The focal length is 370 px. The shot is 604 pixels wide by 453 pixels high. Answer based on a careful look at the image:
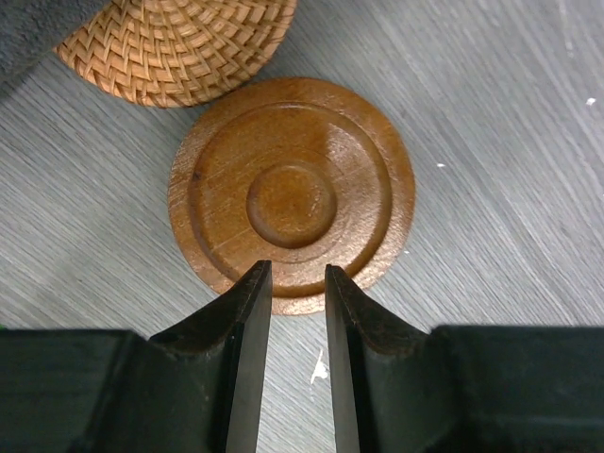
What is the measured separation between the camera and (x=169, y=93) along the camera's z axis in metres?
0.15

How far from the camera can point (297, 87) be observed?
0.15 meters

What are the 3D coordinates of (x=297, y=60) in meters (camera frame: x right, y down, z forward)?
(-0.002, -0.070, 0.154)

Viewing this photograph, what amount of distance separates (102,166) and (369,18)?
13.0cm

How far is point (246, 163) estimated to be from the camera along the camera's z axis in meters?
0.16

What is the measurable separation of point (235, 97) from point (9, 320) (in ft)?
0.51

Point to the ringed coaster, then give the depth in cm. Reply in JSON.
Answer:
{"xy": [291, 193], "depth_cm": 16.8}

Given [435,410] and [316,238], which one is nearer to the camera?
[435,410]

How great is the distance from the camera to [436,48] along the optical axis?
156mm

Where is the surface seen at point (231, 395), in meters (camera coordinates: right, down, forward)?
(-0.013, 0.030, 0.065)

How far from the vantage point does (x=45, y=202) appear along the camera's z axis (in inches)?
6.50

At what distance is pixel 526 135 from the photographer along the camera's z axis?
0.17 metres

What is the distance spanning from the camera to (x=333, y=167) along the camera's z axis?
163 millimetres

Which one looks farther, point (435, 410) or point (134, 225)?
point (134, 225)

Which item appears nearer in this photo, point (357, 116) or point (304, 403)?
point (357, 116)

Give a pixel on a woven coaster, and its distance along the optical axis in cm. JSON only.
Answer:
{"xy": [175, 47], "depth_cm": 14.4}

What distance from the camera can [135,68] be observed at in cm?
14.5

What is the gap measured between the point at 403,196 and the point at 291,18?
8.8 cm

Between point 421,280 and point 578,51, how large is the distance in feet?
0.41
